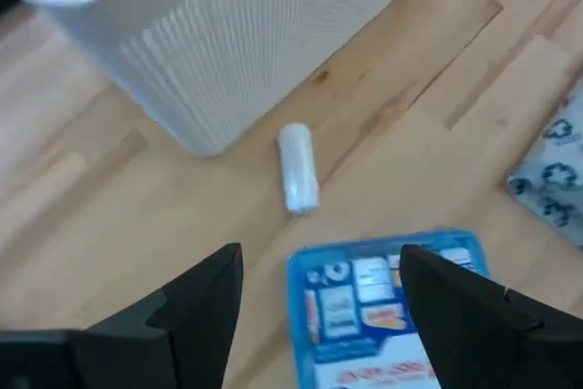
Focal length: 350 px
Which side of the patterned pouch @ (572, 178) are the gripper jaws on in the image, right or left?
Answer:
Left
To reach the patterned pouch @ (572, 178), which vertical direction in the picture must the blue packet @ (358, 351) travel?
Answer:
Up
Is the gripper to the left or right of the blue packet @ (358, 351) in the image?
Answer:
Left
